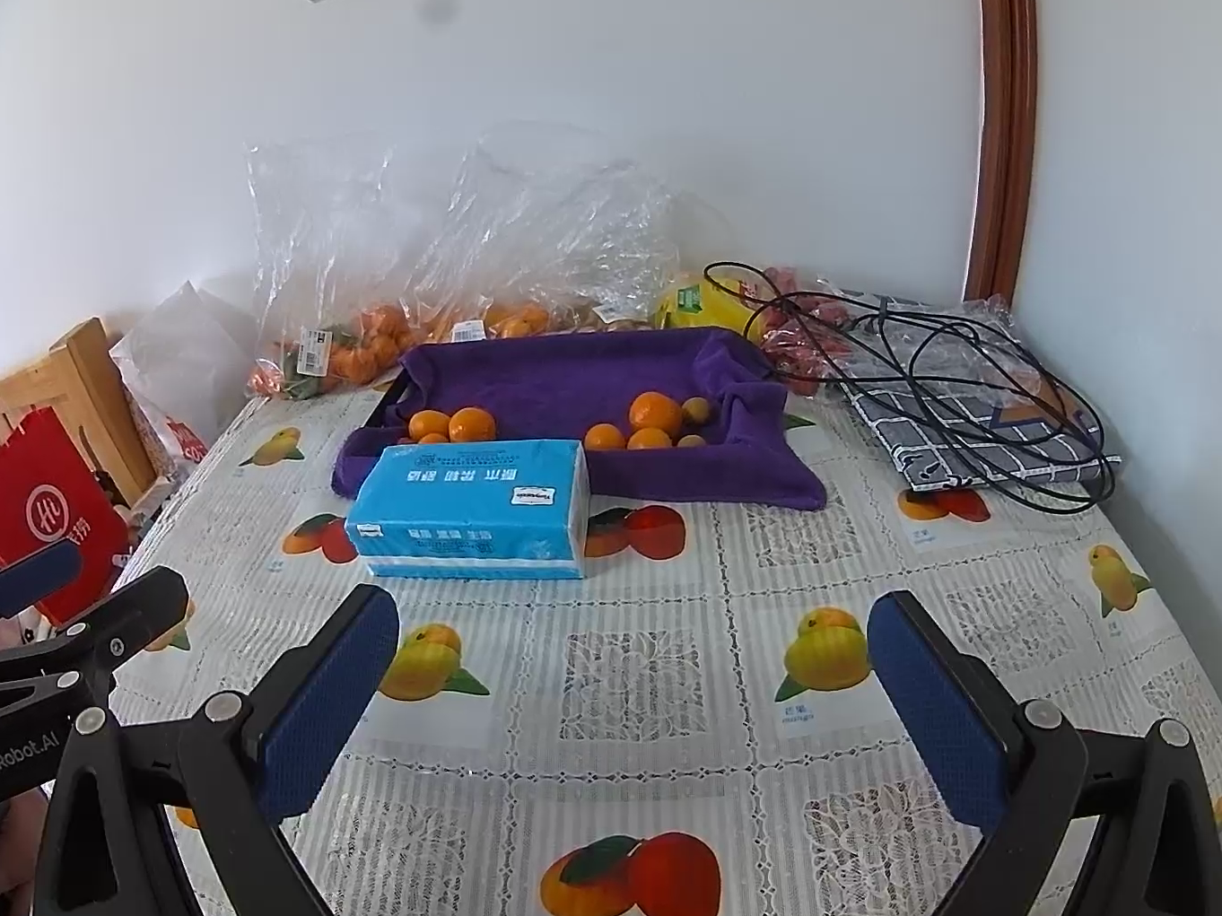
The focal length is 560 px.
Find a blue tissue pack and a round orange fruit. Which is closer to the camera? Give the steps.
Blue tissue pack: at (435, 510), depth: about 33.3 cm
Round orange fruit: at (470, 424), depth: about 44.5 cm
Comparison: 33.3 < 44.5
Answer: blue tissue pack
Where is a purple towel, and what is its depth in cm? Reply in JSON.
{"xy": [545, 388], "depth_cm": 55.2}
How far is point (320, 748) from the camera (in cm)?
7.1
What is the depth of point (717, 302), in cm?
59.1
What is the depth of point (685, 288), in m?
0.601
